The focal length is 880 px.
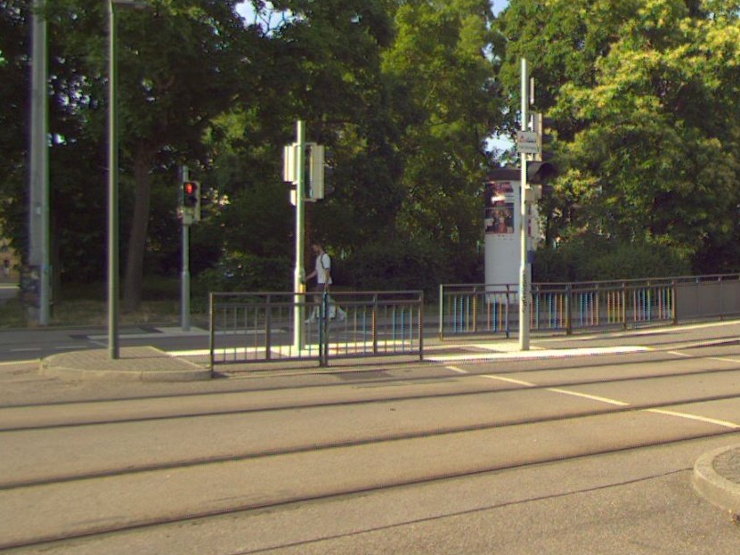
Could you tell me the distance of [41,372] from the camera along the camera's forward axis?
1106 centimetres

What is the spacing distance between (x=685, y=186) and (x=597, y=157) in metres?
4.60

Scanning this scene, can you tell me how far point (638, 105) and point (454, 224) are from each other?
1025cm

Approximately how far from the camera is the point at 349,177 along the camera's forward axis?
2532cm

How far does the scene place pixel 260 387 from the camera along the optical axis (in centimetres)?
964

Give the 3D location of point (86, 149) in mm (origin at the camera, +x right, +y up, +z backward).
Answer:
(-7746, 3499, -26289)

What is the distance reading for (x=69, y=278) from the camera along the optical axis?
31.8 metres

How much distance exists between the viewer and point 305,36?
735 inches

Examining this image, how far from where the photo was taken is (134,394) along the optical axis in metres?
9.53

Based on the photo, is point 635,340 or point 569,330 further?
point 569,330

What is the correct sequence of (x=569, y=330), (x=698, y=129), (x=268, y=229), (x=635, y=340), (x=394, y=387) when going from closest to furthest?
(x=394, y=387) → (x=635, y=340) → (x=569, y=330) → (x=698, y=129) → (x=268, y=229)

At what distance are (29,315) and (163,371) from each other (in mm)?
10482

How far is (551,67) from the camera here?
39743 mm

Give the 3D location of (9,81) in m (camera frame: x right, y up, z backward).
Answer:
(-9.51, 5.13, -25.59)

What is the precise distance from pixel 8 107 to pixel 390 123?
1041 cm

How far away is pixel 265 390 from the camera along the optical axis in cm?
948

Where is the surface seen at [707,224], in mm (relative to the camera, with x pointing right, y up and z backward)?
(11712, 1754, -29027)

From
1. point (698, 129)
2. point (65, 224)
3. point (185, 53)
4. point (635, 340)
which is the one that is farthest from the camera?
point (65, 224)

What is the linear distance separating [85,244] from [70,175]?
8.13 metres

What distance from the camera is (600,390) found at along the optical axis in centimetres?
910

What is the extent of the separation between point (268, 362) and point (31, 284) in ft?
37.9

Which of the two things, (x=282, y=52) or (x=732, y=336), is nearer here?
(x=732, y=336)

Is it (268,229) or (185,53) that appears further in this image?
(268,229)
